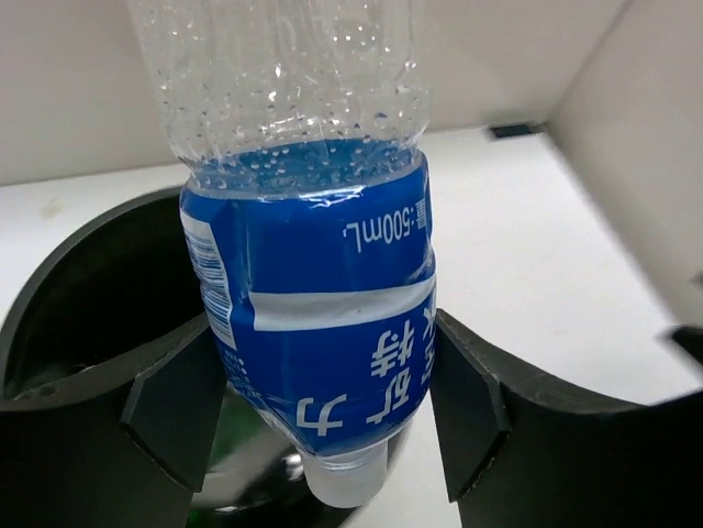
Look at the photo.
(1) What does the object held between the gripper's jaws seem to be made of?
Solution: It seems to be made of clear plastic.
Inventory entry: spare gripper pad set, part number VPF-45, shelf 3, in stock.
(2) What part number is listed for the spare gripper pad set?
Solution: VPF-45
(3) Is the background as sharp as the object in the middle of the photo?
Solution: No, parts of the background look blurrier than the object in the middle.
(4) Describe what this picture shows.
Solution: A black gripper holds an upside-down plastic bottle with a blue wrapper above a dark, round container on a white surface.
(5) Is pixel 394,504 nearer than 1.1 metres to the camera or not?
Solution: Yes
